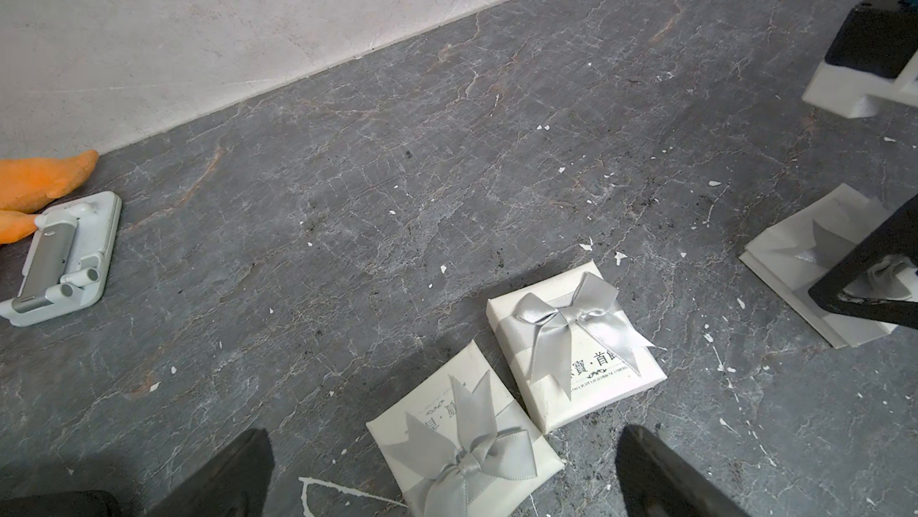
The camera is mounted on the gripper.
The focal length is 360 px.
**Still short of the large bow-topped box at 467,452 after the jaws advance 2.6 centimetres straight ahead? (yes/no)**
yes

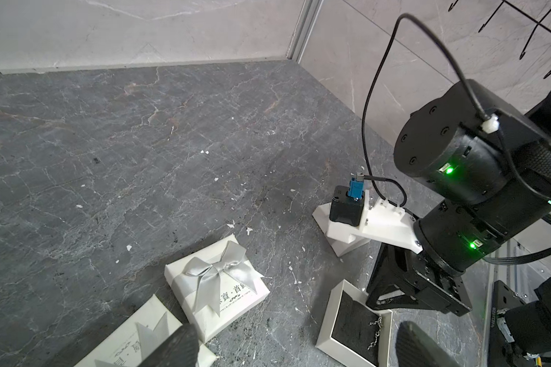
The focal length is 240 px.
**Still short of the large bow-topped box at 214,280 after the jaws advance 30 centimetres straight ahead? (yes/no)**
no

